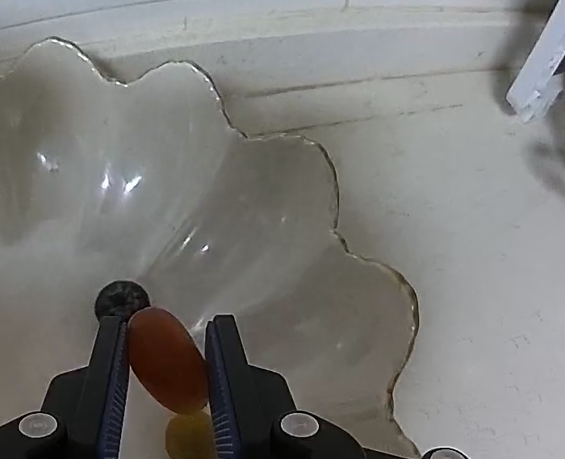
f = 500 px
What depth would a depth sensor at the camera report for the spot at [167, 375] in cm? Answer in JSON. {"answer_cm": 11.3}
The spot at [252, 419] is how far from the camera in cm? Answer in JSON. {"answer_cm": 8.2}
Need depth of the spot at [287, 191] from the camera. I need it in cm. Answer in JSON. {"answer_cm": 18.5}
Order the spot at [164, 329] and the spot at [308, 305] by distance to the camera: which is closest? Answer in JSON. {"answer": "spot at [164, 329]"}
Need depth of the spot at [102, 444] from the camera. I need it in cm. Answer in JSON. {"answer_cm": 7.2}
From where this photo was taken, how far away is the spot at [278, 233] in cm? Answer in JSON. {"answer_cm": 18.7}
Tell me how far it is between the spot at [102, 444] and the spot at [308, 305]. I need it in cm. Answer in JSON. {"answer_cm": 11.5}
